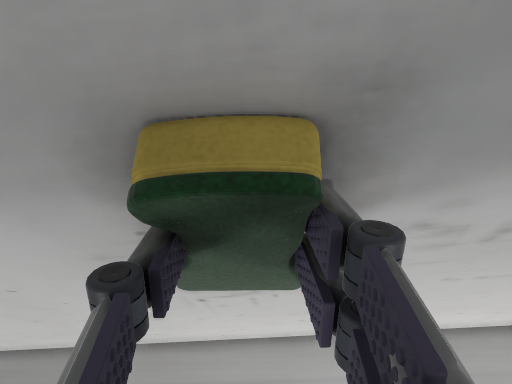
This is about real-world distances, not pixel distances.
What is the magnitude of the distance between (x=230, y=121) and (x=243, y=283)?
88 mm

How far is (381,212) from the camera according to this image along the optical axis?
174 millimetres

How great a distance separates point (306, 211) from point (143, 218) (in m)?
0.052

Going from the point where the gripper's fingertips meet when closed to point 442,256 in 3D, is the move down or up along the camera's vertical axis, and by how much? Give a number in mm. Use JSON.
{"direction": "down", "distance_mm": 23}

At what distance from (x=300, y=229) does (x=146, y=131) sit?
0.063 m

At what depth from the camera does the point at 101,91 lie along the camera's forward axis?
10.4cm

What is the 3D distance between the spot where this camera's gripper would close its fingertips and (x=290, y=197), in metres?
0.039

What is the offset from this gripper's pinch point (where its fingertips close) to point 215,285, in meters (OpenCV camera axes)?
(-0.016, 0.026, 0.039)

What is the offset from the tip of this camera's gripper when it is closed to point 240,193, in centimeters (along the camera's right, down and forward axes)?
(0.0, -2.0, -3.2)

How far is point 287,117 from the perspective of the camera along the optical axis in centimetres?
11.3

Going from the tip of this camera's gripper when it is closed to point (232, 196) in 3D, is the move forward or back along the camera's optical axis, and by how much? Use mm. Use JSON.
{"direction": "back", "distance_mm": 31}

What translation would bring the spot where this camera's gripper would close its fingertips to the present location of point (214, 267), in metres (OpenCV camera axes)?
(-0.014, 0.012, 0.017)

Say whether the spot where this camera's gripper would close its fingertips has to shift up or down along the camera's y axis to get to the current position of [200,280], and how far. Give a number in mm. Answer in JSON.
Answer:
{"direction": "down", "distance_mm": 22}

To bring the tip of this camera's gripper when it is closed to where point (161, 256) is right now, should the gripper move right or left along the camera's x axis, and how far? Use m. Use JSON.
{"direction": "left", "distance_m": 0.025}

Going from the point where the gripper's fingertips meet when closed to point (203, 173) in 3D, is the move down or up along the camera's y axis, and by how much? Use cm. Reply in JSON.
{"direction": "up", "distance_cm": 2.6}

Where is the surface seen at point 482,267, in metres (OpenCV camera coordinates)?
(0.168, 0.056, 0.248)

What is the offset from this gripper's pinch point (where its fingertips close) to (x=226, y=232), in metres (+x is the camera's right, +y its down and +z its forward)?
(-0.006, -0.006, -0.012)

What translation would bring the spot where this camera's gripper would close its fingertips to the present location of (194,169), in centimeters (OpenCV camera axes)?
(-1.4, -2.7, -2.7)

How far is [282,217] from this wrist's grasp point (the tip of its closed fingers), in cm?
2.7

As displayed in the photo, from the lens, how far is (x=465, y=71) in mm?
101
